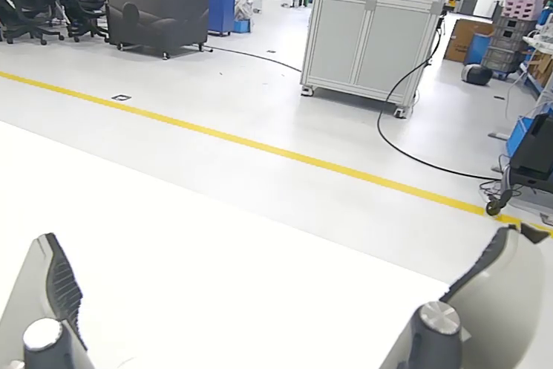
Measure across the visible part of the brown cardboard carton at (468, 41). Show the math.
Real size ~ 59.0 cm
Opposite edges: (462, 61), (475, 20)
Apparent size = sqrt((475 - 462)**2 + (61 - 20)**2) = 43 px
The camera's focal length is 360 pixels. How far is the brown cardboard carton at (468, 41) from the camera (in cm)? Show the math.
Distance from the camera = focal length * real size / apparent size = 360 * 59.0 / 43 = 494.0 cm
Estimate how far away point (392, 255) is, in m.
1.50
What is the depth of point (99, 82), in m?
2.78
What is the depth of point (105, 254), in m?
0.48
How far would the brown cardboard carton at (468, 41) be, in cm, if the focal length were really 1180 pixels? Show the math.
Distance from the camera = focal length * real size / apparent size = 1180 * 59.0 / 43 = 1619.1 cm
